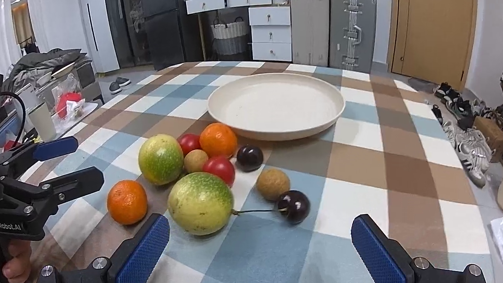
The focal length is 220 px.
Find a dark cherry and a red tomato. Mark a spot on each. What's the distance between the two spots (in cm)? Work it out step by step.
Dark cherry: pixel (249, 157), depth ≈ 28.5 cm
Red tomato: pixel (218, 166), depth ≈ 25.3 cm
Difference in the image plane ≈ 3.5 cm
Depth difference = 28.5 − 25.3 = 3.2 cm
Straight-line distance = √(difference in the image plane² + depth difference²) = √(3.5² + 3.2²) = 4.7 cm
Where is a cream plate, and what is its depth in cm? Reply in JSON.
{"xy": [265, 106], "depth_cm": 43.0}
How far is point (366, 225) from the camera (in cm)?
9.3
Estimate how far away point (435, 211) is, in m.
0.213
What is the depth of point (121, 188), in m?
0.221
